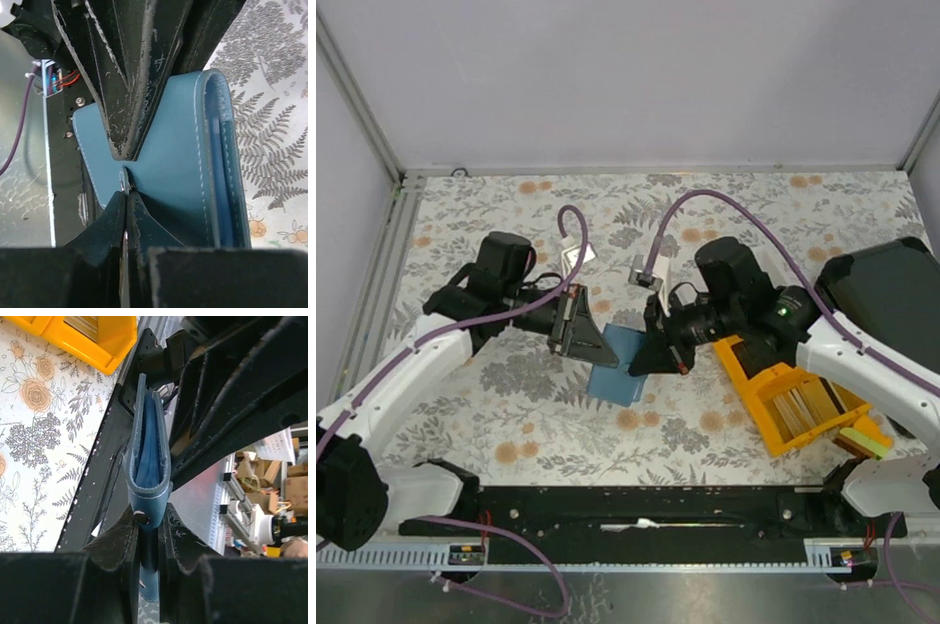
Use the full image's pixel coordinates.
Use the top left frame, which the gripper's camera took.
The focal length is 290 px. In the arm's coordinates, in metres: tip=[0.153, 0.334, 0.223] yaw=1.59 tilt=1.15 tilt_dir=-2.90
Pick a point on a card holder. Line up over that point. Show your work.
Card holder: pixel (179, 158)
Spot straight below the gripper: (210, 212)
Error right in the image ≈ 0.037 m, ignoring height (the point only appears left of the landing spot because of the viewpoint)
Error up in the image ≈ 0.011 m
Image right, in the arm's axes = (cos(yaw), sin(yaw)) = (cos(1.59), sin(1.59)) = (-0.019, 1.000)
Image up, in the arm's axes = (-sin(yaw), cos(yaw)) = (-1.000, -0.019)
Move = error right × image right + error up × image up = 0.037 × (-0.019, 1.000) + 0.011 × (-1.000, -0.019) = (-0.012, 0.037) m
New position = tip + move = (0.153, 0.334) + (-0.012, 0.037) = (0.141, 0.371) m
Distance to move = √((-0.012)² + 0.037²) = 0.039 m
Already lined up (within 0.02 m)? 0.039 ≥ 0.02, so no
